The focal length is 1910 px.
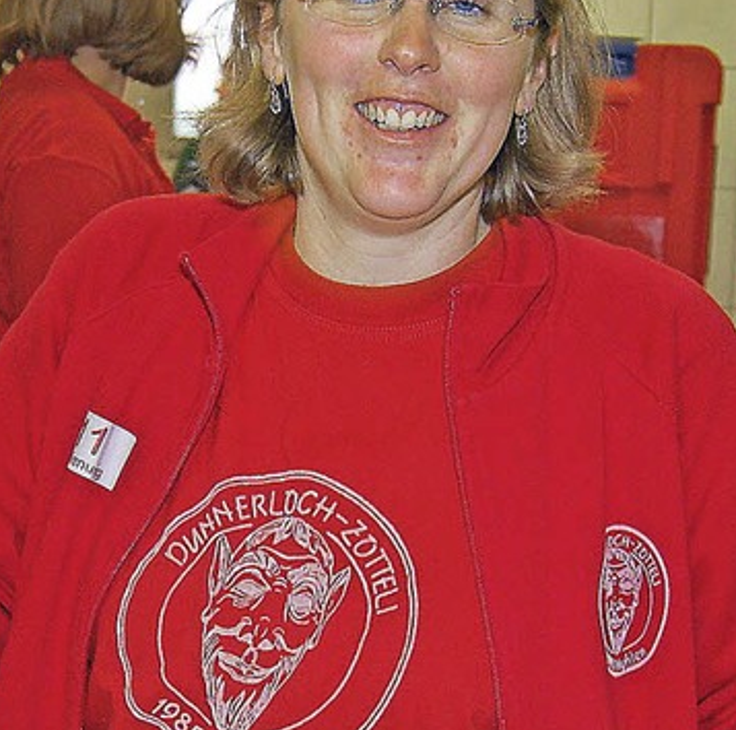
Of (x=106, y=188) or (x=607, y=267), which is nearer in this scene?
(x=607, y=267)

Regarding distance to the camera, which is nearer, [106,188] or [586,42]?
[586,42]

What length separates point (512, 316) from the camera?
151 cm

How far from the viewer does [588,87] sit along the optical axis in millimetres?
1689

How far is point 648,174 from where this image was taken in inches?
166

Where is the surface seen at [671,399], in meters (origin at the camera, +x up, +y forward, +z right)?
(-0.03, 1.49, 0.23)

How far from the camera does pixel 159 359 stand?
1.56 m

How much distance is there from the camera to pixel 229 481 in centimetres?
148

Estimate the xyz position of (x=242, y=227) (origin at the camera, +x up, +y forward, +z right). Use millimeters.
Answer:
(117, 1625, -107)

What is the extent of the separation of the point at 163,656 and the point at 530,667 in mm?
278

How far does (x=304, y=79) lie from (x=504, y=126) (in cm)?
17

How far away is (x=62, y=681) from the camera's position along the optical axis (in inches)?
58.0

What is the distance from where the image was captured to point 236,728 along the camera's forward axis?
1415 mm

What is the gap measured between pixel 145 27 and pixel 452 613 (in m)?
2.12

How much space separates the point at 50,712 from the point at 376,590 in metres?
0.28

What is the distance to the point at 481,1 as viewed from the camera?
1.51 metres

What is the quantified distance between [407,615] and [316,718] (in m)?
0.10

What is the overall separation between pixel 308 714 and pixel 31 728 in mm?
236

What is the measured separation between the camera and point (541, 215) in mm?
1671

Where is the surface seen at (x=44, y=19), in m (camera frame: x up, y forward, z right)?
(0.60, 3.34, -0.57)
